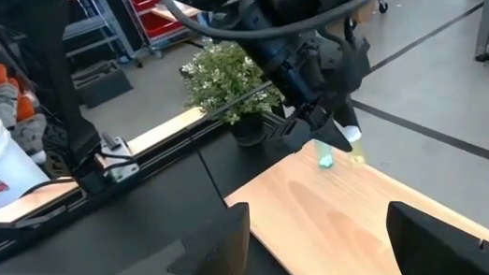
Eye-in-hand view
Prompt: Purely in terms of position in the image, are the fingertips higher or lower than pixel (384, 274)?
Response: higher

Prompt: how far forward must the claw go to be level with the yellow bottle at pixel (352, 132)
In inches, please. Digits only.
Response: 11.6

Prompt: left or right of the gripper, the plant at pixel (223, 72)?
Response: left

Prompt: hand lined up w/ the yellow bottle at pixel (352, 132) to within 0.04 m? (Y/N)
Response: N

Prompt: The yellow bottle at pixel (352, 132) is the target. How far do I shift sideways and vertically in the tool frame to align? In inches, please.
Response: right by 2.9, down by 1.9

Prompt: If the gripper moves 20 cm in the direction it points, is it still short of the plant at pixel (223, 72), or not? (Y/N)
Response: Y

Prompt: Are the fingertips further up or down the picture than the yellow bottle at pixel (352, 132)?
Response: down

